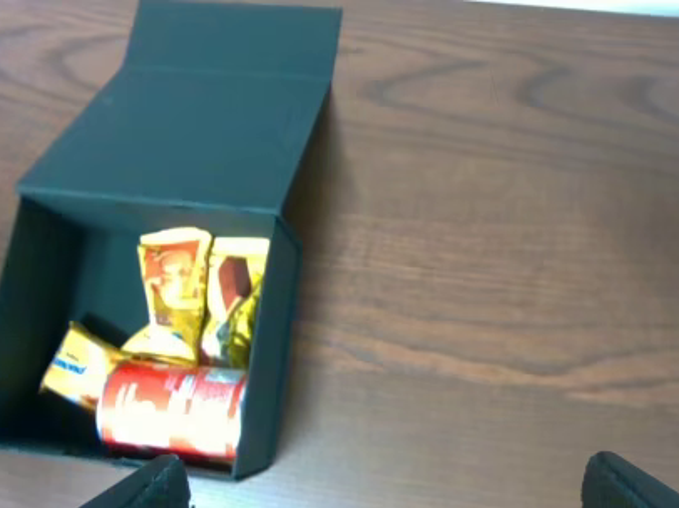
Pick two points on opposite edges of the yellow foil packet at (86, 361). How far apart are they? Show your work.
Real size: about 5.0 cm
Edge pixels: (67, 399), (98, 339)
Size in the image = sqrt((98 - 67)^2 + (399 - 339)^2) = 68 px
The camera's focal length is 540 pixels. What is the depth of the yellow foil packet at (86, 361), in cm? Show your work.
Depth = focal length * real size / size in the image = 540 * 5.0 / 68 = 39.7 cm
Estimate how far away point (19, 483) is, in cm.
42.9
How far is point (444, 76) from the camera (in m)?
0.48
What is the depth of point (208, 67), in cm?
49.7
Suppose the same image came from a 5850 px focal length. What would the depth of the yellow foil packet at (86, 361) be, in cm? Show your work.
Depth = focal length * real size / size in the image = 5850 * 5.0 / 68 = 430.1 cm
